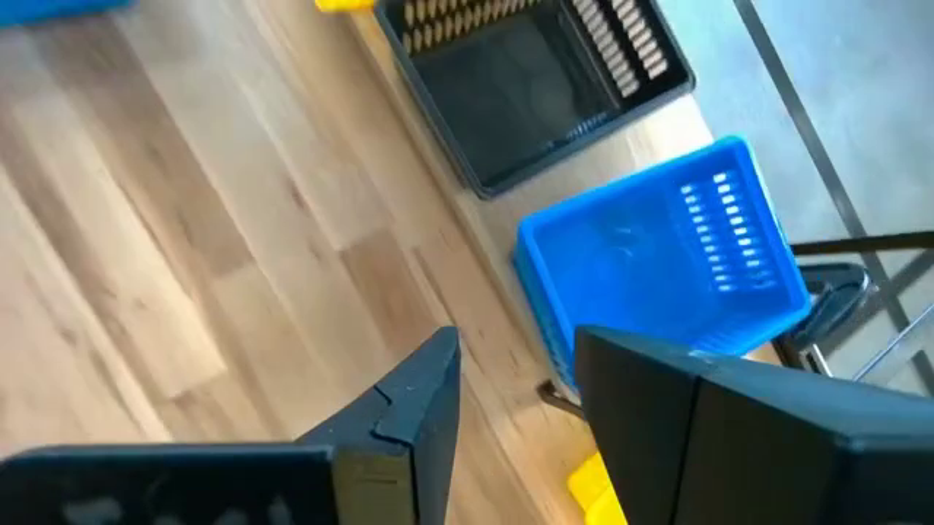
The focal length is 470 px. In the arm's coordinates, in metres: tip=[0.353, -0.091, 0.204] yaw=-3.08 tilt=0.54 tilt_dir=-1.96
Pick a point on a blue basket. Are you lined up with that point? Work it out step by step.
Blue basket: pixel (653, 257)
Spot straight below the gripper: (411, 329)
Offset right in the picture ≈ 0.166 m
Offset up in the picture ≈ 0.052 m
Picture right, in the arm's axes = (cos(yaw), sin(yaw)) = (cos(-3.08), sin(-3.08)) = (-0.998, -0.062)
Picture up, in the arm's axes = (-sin(yaw), cos(yaw)) = (0.062, -0.998)
Move = offset right × picture right + offset up × picture up = 0.166 × (-0.998, -0.062) + 0.052 × (0.062, -0.998) = (-0.162, -0.062) m
Goal = tip + move = (0.353, -0.091) + (-0.162, -0.062) = (0.191, -0.153) m
Distance to move = √((-0.162)² + (-0.062)²) = 0.173 m
Lined up (within 0.02 m)? 0.173 ≥ 0.02, so no
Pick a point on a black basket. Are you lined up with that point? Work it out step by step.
Black basket: pixel (533, 73)
Spot straight below the gripper: (411, 329)
Offset right in the picture ≈ 0.079 m
Offset up in the picture ≈ 0.181 m
Picture right, in the arm's axes = (cos(yaw), sin(yaw)) = (cos(-3.08), sin(-3.08)) = (-0.998, -0.062)
Picture up, in the arm's axes = (-sin(yaw), cos(yaw)) = (0.062, -0.998)
Move = offset right × picture right + offset up × picture up = 0.079 × (-0.998, -0.062) + 0.181 × (0.062, -0.998) = (-0.068, -0.186) m
Goal = tip + move = (0.353, -0.091) + (-0.068, -0.186) = (0.285, -0.277) m
Distance to move = √((-0.068)² + (-0.186)²) = 0.198 m
Lined up (within 0.02 m)? 0.198 ≥ 0.02, so no
